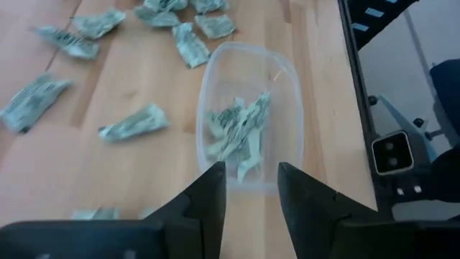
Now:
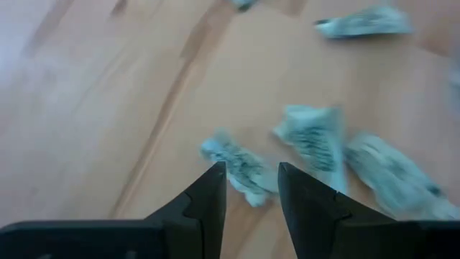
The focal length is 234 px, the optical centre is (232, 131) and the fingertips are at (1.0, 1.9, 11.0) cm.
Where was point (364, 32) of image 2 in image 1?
[132, 133]
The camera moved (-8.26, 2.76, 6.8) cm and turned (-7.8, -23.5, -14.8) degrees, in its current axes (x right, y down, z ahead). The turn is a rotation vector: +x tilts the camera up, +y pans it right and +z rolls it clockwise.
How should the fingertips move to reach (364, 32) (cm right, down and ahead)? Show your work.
Match in image 1: (132, 133)
Lens distortion: small
Corrected for the turn = (132, 133) rotated by (7.8, 23.5, 14.8) degrees = (239, 90)
Disparity in x = 239 - 364 = -125 px
Pixels from centre = 239 - 232 = 7 px
Depth = (focal length * move right - pixels from centre * move ahead) / disparity = (234 * (-8.26) - 7 * 6.8) / (-125) = (-1932.84 - 47.6) / (-125) = -1980.44 / (-125) = 15.8 cm
Right of the camera = (x - centre x) * depth / focal length = (364 - 232) * 15.8 / 234 = 8.9 cm
Down from the camera = (y - centre y) * depth / focal length = (32 - 131) * 15.8 / 234 = -6.7 cm
From the fingertips = (right, down, depth) - fingertips = (8.9, -6.7, 15.8) - (1.0, 1.9, 11.0) = (7.9, -8.6, 4.8) cm
Would the fingertips close on that exact spot? no
